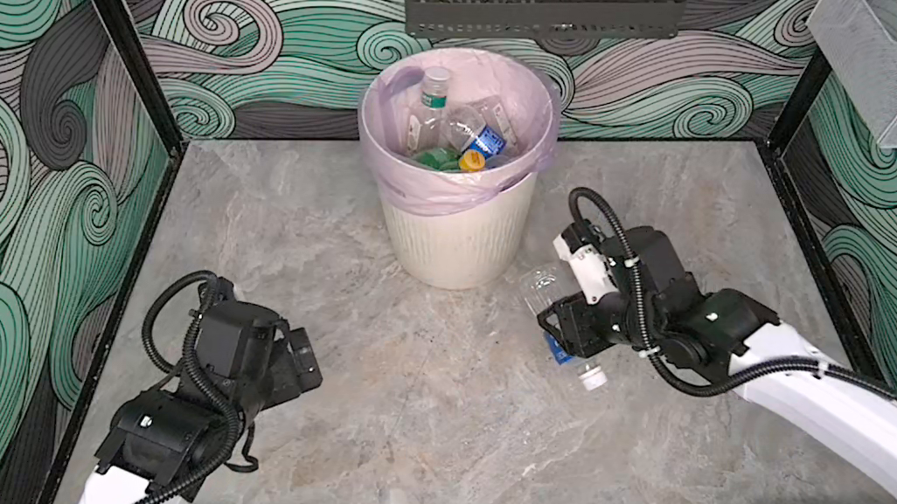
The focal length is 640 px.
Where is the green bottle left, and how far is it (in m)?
(441, 159), 0.921 m
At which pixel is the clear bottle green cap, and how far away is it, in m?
(431, 132), 0.971 m
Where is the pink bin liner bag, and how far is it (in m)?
(394, 89), 0.941 m
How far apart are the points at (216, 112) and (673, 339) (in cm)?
96.4
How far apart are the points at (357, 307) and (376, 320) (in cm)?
3.9
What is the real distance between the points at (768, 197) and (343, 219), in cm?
76.9
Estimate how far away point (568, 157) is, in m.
1.21
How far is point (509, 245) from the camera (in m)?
0.97
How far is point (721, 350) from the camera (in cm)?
54.3
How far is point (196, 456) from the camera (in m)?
0.49
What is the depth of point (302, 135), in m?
1.26
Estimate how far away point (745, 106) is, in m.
1.22
